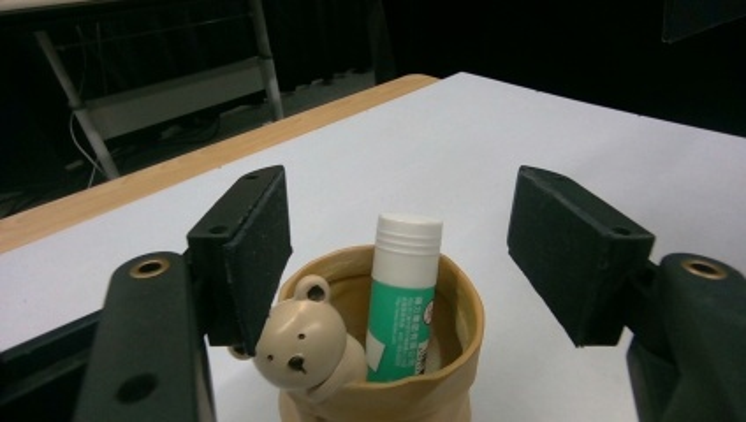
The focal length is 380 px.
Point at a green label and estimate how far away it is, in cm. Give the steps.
Position in the image: (400, 313)
Opposite edges: (367, 330), (429, 335)
Apparent size = sqrt((429 - 367)^2 + (335 - 330)^2) = 62 px
True size: about 2.4 cm
Distance from the camera = focal length * true size / apparent size = 380 * 2.4 / 62 = 14.7 cm
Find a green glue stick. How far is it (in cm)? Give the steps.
Position in the image: (407, 232)
Opposite edges: (371, 295), (432, 302)
Apparent size = sqrt((432 - 371)^2 + (302 - 295)^2) = 61 px
True size: about 2.4 cm
Distance from the camera = focal length * true size / apparent size = 380 * 2.4 / 61 = 15.0 cm
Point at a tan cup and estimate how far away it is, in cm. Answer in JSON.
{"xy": [426, 398], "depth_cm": 12.4}
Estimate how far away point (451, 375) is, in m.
0.122
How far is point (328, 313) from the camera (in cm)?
11.1
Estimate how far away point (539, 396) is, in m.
0.190
